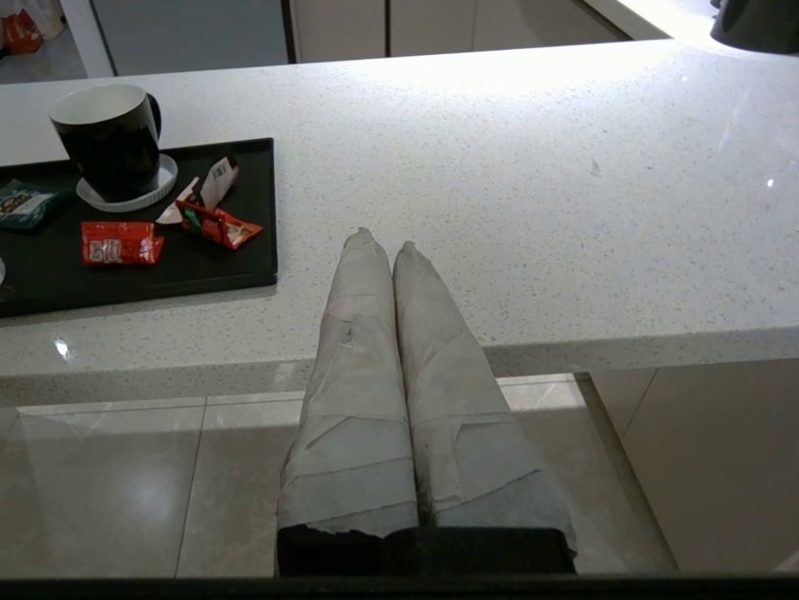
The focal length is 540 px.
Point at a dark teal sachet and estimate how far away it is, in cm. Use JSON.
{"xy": [18, 204], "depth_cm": 52.2}
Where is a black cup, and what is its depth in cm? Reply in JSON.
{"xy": [110, 137], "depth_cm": 48.9}
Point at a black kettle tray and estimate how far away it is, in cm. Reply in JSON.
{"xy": [18, 297], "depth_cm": 44.3}
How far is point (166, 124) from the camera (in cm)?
63.4
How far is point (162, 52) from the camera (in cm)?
188.5
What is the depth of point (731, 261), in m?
0.446
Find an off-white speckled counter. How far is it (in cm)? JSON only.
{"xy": [517, 191], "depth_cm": 52.2}
